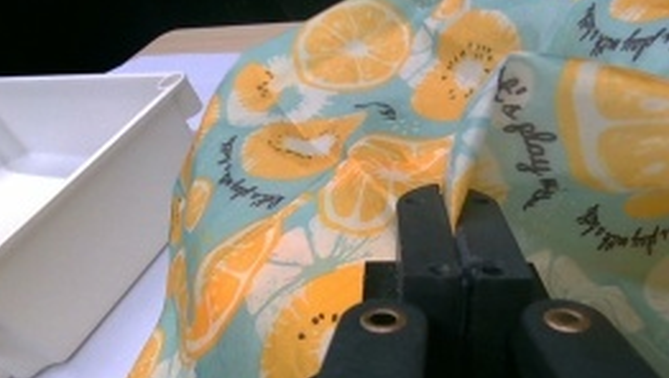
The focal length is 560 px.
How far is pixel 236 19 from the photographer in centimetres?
172.5

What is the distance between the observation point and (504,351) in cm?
7.6

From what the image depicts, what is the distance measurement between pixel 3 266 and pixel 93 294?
55 millimetres

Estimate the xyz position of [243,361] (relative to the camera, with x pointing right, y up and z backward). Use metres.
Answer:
(-0.018, -0.036, -0.116)

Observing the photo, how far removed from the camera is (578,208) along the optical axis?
0.107 metres

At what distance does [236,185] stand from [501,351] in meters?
0.110

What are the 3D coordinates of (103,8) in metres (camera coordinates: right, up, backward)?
(-0.615, 0.484, -1.569)

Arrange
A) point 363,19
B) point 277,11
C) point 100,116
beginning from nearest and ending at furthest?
1. point 363,19
2. point 100,116
3. point 277,11

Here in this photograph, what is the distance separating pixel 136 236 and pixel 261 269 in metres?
0.237

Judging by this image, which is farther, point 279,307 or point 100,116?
point 100,116

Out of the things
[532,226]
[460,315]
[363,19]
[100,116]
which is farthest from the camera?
[100,116]

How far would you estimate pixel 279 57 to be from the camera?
20.6cm

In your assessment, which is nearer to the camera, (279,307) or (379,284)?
(379,284)

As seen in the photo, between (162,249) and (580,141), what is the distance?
0.308 meters

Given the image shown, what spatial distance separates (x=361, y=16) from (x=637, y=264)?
0.133 meters

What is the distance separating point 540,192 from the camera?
10.9 cm

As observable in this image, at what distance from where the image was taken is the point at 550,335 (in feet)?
0.212

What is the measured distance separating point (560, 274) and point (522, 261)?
0.038 meters

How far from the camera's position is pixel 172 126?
355 mm

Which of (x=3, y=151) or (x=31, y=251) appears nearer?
(x=31, y=251)

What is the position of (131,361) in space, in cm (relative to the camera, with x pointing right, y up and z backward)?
(-10.6, -9.1, -30.5)

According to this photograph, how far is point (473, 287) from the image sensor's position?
0.075 m

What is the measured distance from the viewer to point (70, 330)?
31.8cm
